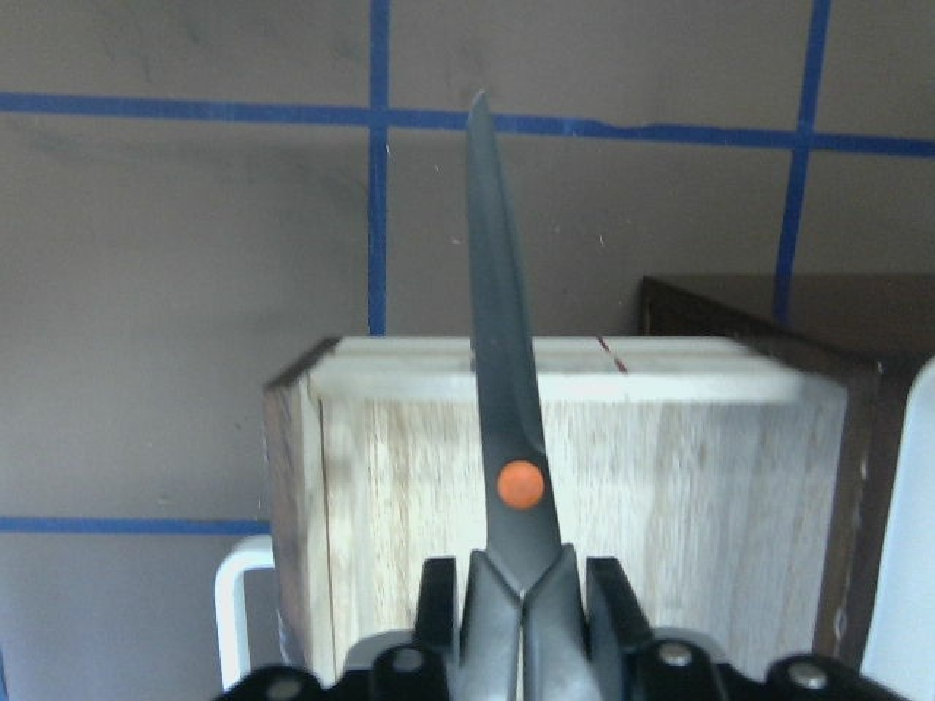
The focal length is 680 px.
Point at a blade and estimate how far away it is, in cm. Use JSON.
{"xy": [523, 544], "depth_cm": 14.5}
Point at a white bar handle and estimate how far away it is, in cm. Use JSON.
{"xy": [252, 554], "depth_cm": 26.1}
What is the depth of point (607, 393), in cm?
23.0
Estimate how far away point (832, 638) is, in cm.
21.6
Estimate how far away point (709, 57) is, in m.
0.371
